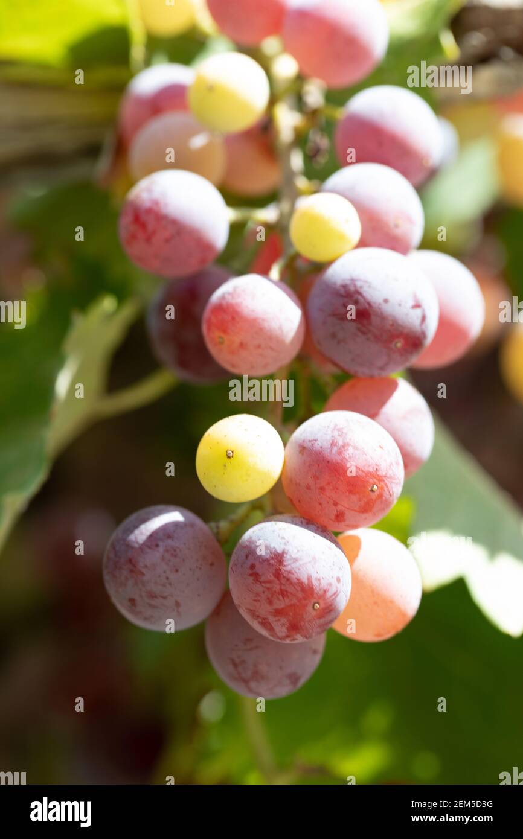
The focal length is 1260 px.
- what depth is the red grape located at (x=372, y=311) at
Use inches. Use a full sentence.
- The range from the camera to the red grape located at (x=372, y=311) is 7 inches.
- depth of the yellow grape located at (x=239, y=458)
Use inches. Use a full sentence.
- The yellow grape located at (x=239, y=458) lies at roughly 7 inches from the camera.
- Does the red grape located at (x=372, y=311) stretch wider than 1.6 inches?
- No.
